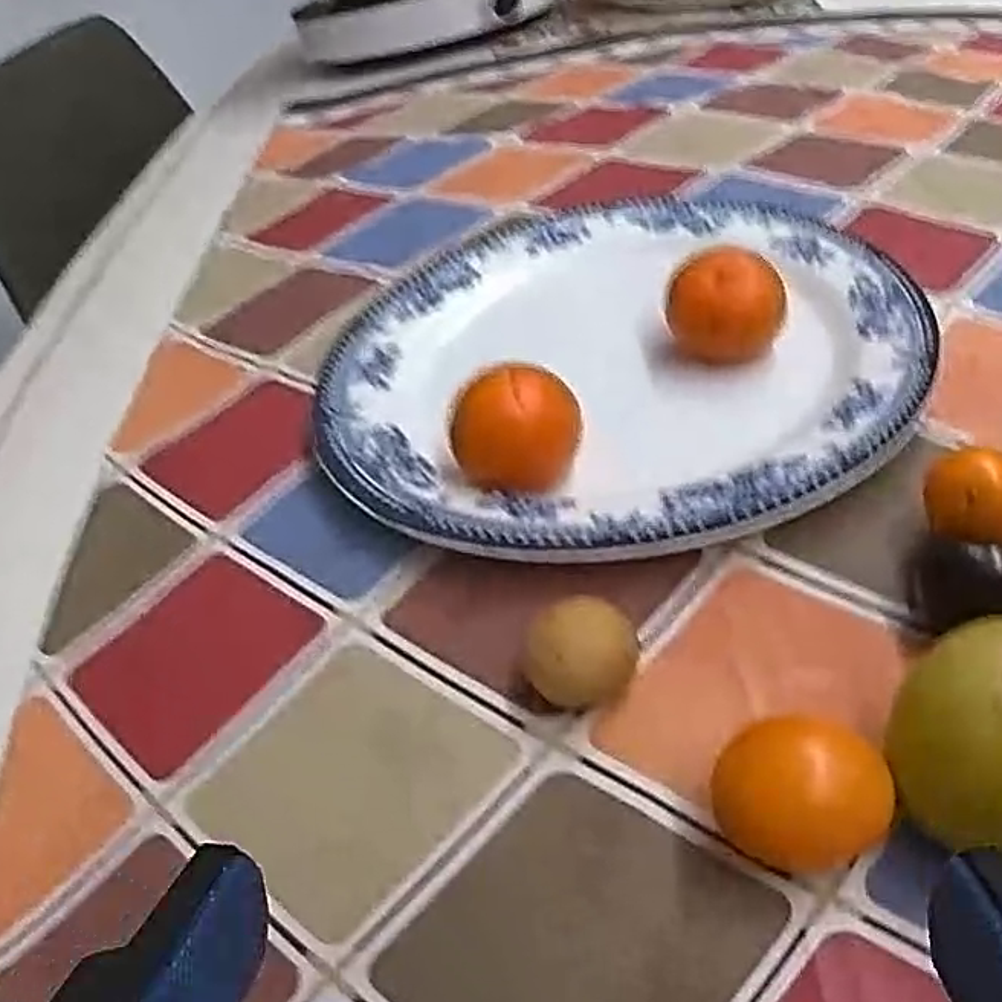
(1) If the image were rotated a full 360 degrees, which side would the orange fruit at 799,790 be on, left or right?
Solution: right
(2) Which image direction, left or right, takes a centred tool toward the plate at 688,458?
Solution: right
